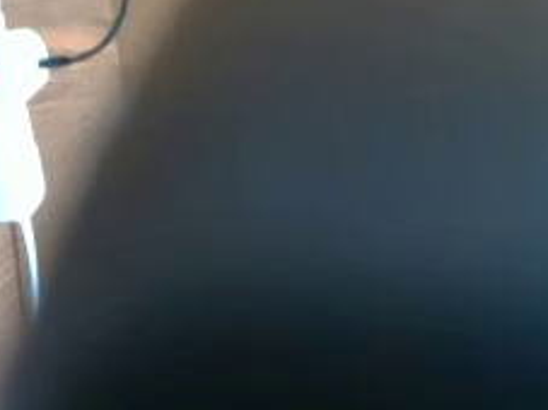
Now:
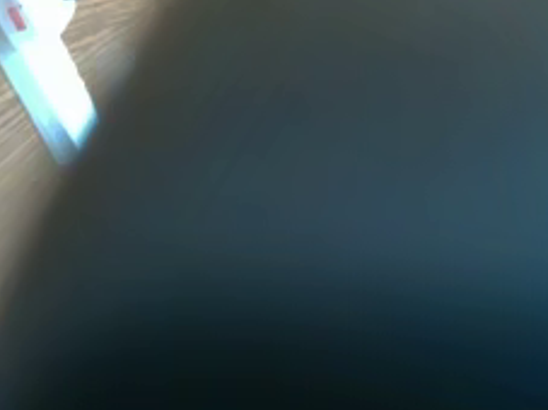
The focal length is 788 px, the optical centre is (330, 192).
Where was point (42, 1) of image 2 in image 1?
[17, 67]
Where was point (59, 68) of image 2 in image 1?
[16, 130]
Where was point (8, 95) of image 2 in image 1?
out of view
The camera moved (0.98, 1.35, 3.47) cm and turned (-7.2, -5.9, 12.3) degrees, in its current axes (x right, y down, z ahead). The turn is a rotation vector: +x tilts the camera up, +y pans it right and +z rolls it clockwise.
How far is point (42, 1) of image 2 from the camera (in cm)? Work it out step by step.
Match in image 1: (17, 67)
Lens distortion: small
With the camera's turn undone = (17, 67) rotated by (7.2, 5.9, -12.3) degrees = (72, 31)
Parallax in x = 72 - 42 = 30 px
Pixels from centre = 72 - 330 = -258 px
Depth = (focal length * move right - pixels from centre * move ahead) / parallax = (788 * 0.98 - (-258) * 3.47) / 30 = (772.24 - (-895.26)) / 30 = 1667.5 / 30 = 55.6 cm
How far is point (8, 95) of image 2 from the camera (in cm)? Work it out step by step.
Match in image 1: out of view, so can't triangulate
Estimated depth ≈ 57.8 cm
